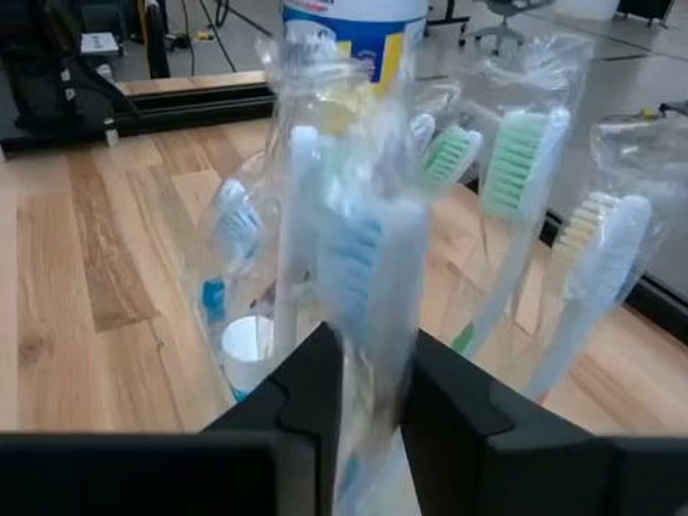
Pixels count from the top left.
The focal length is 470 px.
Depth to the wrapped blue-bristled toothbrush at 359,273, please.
3.3 in
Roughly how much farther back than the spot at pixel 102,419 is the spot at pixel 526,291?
4.6 in
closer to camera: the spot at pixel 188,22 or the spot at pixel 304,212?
The spot at pixel 304,212
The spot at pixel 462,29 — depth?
185.2 in
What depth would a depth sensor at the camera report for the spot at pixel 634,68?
163.3 in
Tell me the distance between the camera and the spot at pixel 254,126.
21.7 in
